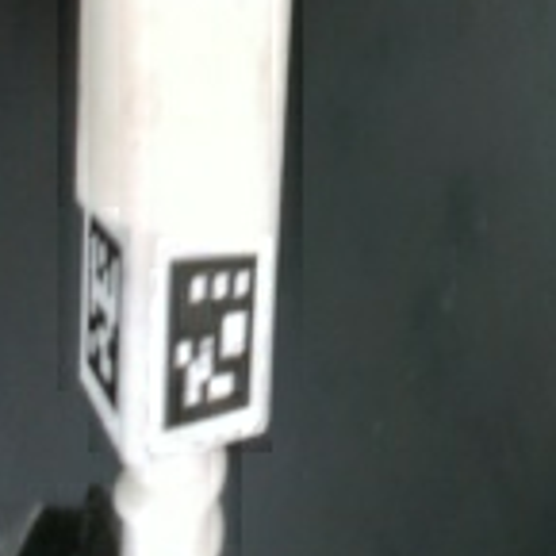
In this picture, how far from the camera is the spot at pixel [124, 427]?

Approx. 12.3cm

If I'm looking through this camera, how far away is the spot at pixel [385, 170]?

Approx. 15.6cm

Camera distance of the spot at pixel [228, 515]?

Approx. 16.7cm

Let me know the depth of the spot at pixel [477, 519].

Approx. 17.0cm

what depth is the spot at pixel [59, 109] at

Approx. 15.4cm

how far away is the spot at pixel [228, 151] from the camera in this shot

Approx. 11.9cm

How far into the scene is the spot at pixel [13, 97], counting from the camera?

Approx. 15.4cm

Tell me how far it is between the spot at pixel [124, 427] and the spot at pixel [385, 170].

Approx. 7.4cm

